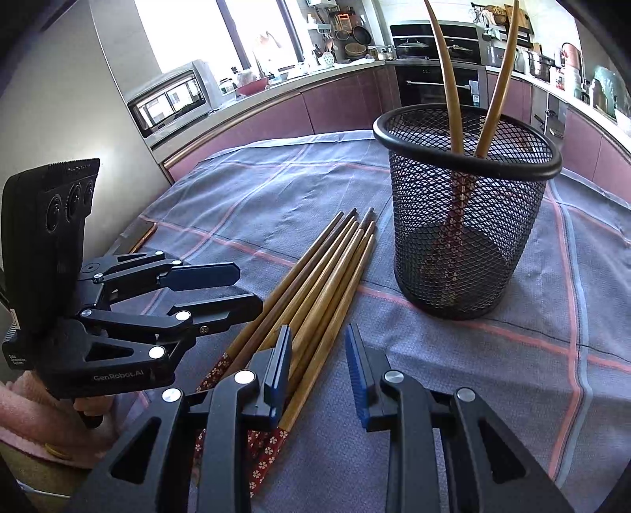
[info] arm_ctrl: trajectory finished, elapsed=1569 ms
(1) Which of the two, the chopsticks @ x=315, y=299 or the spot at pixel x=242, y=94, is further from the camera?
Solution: spot at pixel x=242, y=94
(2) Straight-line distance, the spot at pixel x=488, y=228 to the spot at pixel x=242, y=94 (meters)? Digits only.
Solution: 1.209
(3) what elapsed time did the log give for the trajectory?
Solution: the log gave an elapsed time of 1569 ms.
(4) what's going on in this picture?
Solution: black grippers are reaching over a cloth-covered table in a kitchen, with a pile of wooden chopsticks lying next to a black mesh holder that has two more in it.
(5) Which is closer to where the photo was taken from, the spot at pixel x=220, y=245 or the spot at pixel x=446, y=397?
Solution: spot at pixel x=446, y=397
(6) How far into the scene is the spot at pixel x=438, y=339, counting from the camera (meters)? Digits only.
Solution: 0.115
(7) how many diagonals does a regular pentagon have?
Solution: five diagonals
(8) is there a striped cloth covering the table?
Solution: yes, there is
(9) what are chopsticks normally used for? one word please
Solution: eating
